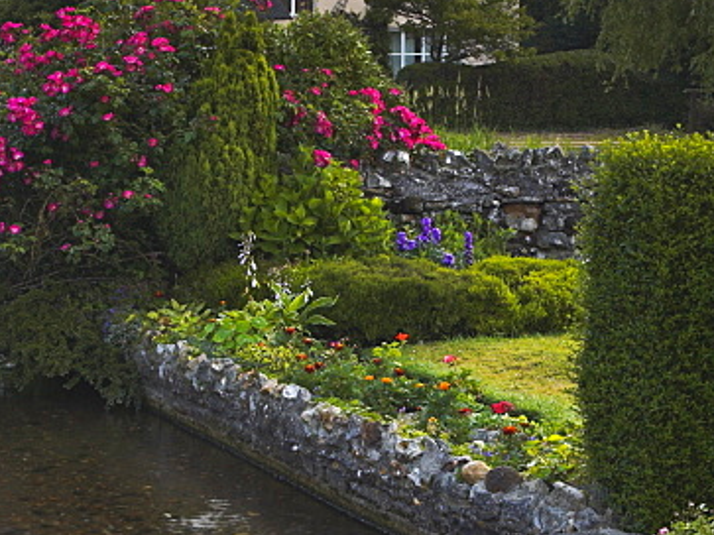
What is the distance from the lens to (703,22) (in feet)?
83.2

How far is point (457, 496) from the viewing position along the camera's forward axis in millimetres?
8662

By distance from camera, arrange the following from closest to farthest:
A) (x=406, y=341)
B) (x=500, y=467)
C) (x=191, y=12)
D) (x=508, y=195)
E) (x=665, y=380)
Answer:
(x=665, y=380), (x=500, y=467), (x=406, y=341), (x=191, y=12), (x=508, y=195)

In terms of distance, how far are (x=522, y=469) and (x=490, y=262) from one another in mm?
5889

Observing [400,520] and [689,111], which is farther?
[689,111]

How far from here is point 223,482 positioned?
10203mm

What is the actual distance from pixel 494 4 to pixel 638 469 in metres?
26.2

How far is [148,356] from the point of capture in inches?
488

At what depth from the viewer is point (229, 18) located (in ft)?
45.8

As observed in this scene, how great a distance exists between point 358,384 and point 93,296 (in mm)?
3697

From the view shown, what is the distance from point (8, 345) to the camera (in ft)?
42.1

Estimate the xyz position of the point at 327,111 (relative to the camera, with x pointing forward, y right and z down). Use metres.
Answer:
(15.03, -0.28, -1.46)

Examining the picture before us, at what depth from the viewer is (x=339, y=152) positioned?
15179 millimetres

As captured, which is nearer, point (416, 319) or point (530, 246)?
point (416, 319)

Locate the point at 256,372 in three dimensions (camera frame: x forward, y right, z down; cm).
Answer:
(1087, -69, 72)

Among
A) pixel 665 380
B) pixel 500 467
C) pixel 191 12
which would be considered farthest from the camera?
pixel 191 12

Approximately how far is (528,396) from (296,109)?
15.6ft

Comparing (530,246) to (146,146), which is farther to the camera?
(530,246)

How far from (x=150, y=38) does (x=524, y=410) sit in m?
5.59

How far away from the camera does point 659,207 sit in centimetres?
720

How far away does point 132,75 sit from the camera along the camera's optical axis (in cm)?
1368

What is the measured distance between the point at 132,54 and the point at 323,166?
1930 millimetres

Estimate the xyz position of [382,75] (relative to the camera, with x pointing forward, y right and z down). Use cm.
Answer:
(1674, 26, -199)
